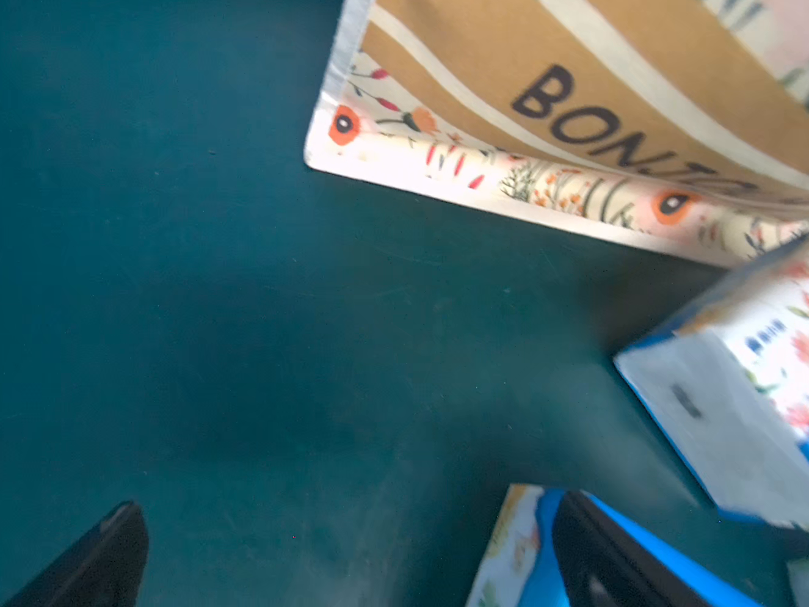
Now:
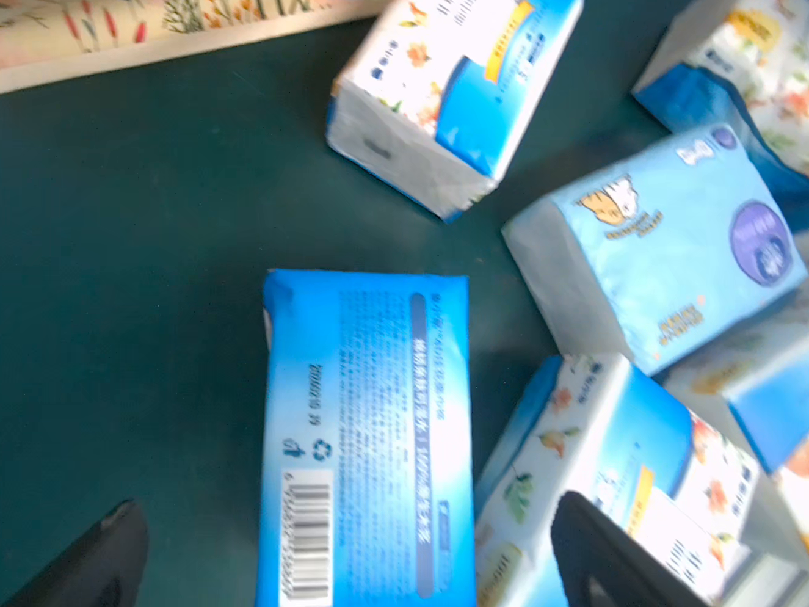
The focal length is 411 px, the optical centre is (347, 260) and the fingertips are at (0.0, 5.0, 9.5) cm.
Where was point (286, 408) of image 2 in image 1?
out of view
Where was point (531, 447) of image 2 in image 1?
out of view
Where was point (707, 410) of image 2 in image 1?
out of view
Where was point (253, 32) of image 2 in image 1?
[568, 222]
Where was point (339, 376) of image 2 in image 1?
out of view
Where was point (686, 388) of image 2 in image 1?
out of view
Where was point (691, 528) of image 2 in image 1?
out of view
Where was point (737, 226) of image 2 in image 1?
out of view
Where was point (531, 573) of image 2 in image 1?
out of view
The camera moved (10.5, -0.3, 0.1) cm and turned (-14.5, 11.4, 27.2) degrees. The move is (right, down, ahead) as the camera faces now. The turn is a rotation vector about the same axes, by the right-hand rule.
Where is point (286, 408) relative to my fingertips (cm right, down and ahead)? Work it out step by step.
Match in image 1: out of view, so can't triangulate
Depth ≈ 16.2 cm
Right of the camera ≈ -2.4 cm
Down from the camera ≈ 5.5 cm
From the fingertips = (right, down, depth) - fingertips = (-2.4, 5.5, 16.2) - (0.0, 5.0, 9.5) = (-2.4, 0.5, 6.7) cm
Between the fingers? no
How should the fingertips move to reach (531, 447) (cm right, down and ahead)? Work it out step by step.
Match in image 1: out of view, so can't triangulate
Depth ≈ 20.9 cm
Right of the camera ≈ 9.4 cm
Down from the camera ≈ 8.9 cm
From the fingertips = (right, down, depth) - fingertips = (9.4, 8.9, 20.9) - (0.0, 5.0, 9.5) = (9.4, 3.9, 11.4) cm
Between the fingers? no
